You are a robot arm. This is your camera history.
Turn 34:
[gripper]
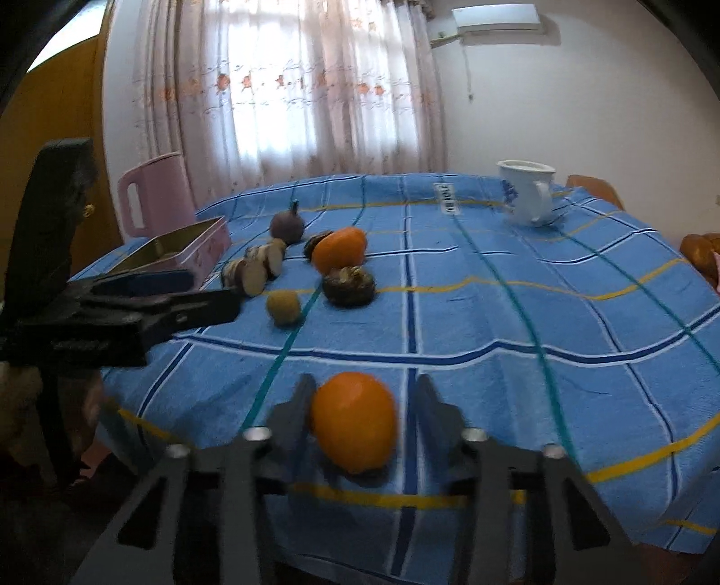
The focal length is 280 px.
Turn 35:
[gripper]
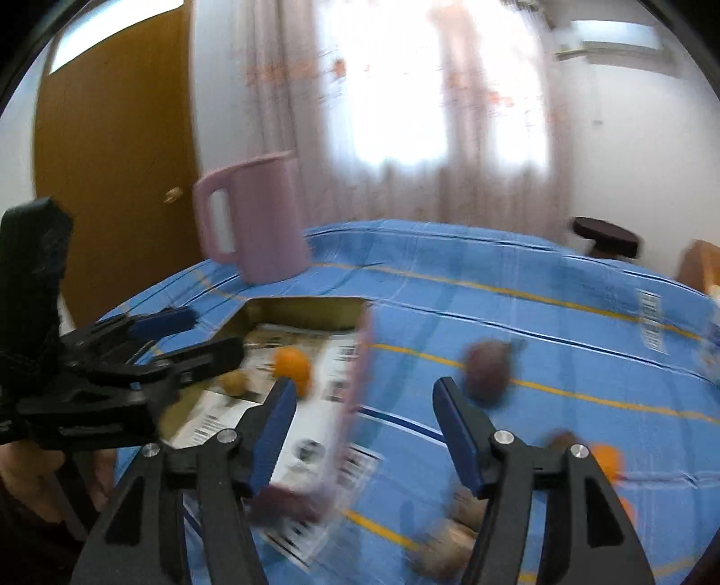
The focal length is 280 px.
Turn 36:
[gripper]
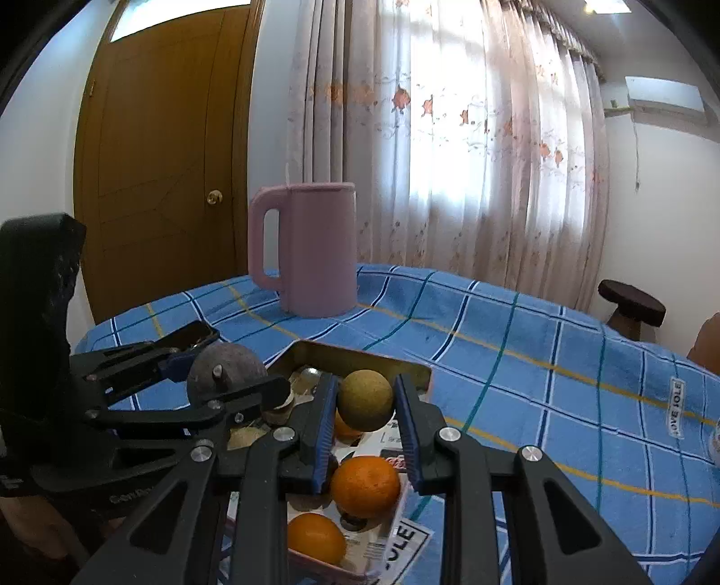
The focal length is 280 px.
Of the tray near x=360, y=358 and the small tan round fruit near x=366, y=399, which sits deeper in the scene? the tray
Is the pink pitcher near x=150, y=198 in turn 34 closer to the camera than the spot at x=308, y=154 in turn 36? yep
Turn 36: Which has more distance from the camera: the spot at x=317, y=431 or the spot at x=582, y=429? the spot at x=582, y=429
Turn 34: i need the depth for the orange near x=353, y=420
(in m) 0.088 metres
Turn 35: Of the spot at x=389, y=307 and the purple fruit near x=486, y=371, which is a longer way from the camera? the spot at x=389, y=307
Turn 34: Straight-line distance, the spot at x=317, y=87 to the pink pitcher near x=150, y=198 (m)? 1.271 metres
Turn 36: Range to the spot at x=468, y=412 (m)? 0.250 metres
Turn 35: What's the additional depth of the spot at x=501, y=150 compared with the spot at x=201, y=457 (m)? 1.246 metres
